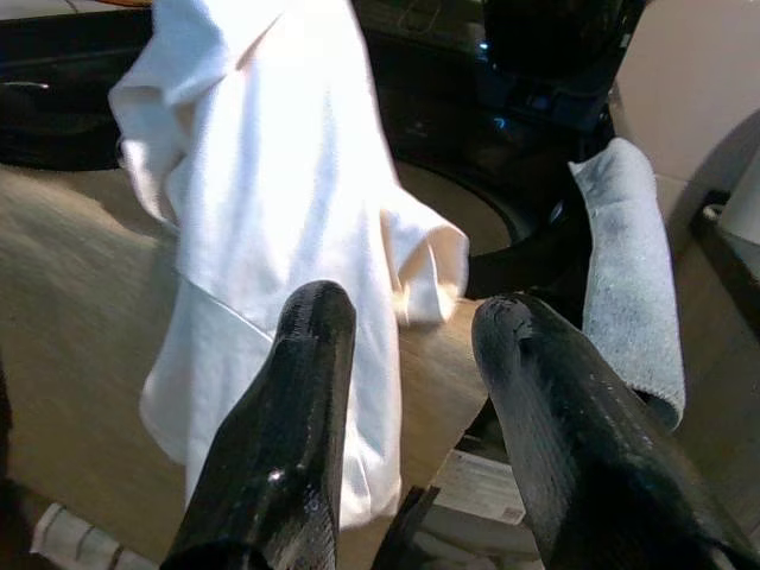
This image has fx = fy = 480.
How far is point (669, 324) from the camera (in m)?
0.243
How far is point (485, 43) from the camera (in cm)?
58.5
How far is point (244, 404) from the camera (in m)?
0.066
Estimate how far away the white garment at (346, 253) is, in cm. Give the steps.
Actual size ≈ 14.3 cm
Edge pixels: (180, 270), (466, 242)
Apparent size = √((466 − 180)² + (270 − 242)²) = 287 px
Depth = focal length × actual size ÷ apparent size = 480 × 14.3 ÷ 287 = 23.9 cm
